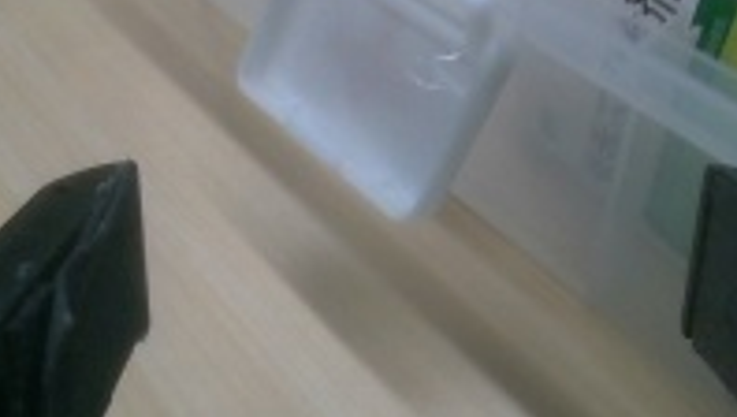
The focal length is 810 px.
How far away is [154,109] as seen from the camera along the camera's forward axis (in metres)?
0.284

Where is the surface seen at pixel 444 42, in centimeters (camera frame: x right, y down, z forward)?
(1.6, -3.5, 16.9)

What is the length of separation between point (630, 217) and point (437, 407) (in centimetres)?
7.1

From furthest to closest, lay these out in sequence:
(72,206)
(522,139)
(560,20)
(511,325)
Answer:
(511,325) > (522,139) > (560,20) > (72,206)

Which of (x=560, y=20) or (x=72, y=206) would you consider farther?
(x=560, y=20)

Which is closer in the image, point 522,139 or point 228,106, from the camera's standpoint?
point 522,139

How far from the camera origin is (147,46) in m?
0.301

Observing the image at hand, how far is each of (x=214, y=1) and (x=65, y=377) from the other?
25.5 centimetres

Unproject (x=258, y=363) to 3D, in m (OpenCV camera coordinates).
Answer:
(-0.031, 0.043, 0.228)

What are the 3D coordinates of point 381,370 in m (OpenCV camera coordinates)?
(0.003, 0.044, 0.224)

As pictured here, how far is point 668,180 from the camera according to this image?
17.1 centimetres

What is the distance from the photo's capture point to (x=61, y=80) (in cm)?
29.6

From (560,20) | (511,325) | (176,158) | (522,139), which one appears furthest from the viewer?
(176,158)

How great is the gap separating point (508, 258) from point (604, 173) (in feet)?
0.190

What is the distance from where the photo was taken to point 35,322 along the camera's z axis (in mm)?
69

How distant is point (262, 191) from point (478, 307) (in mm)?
78

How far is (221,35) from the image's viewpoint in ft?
0.989

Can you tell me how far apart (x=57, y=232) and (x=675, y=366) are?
17.8cm

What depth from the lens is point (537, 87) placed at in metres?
0.189

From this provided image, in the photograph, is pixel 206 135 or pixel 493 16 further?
pixel 206 135

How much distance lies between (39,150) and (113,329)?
0.695ft

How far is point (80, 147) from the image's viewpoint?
27.8cm

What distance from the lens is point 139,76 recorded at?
29.4cm
